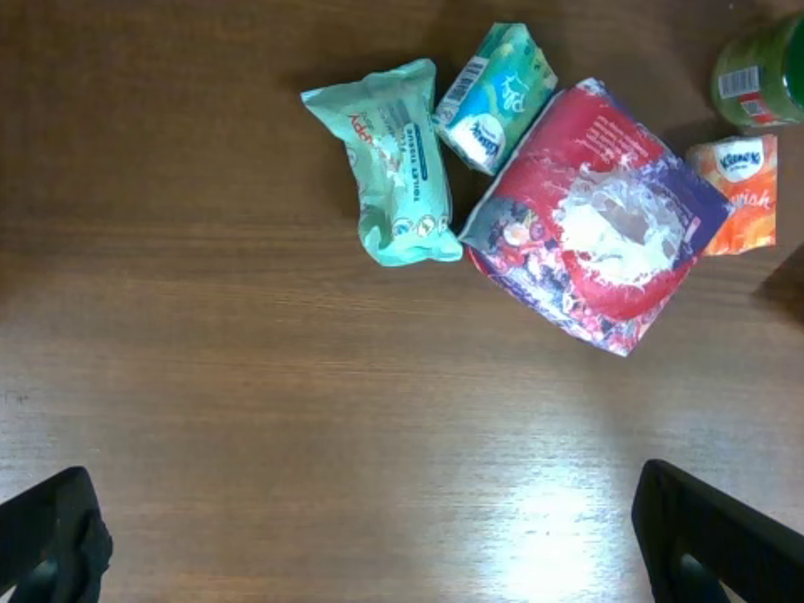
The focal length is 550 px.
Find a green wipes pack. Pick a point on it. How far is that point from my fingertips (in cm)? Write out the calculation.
Where the fingertips would meet: at (363, 495), depth ≈ 9.5 cm
Green wipes pack: at (374, 111), depth ≈ 31.2 cm
Ahead = object depth − fingertip depth = 31.2 − 9.5 = 21.7 cm
Right of the fingertips ≈ 0.4 cm
Down from the fingertips ≈ -14.4 cm
Straight-line distance = √(ahead² + right² + down²) = √(21.7² + 0.4² + (-14.4)²) = 26.0 cm
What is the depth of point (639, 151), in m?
0.32
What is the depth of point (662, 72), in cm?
37.3
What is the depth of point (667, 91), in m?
0.38
